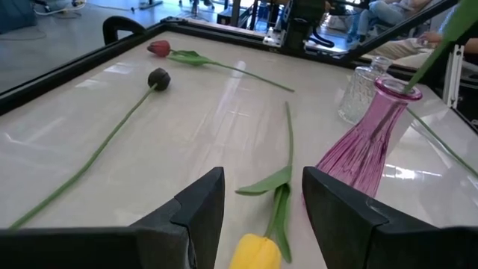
### Which side of the gripper, left or right, faces toward the pink vase in the camera image?
right

### Would turning the camera to the left make the pink vase drift toward the edge of the frame?
yes

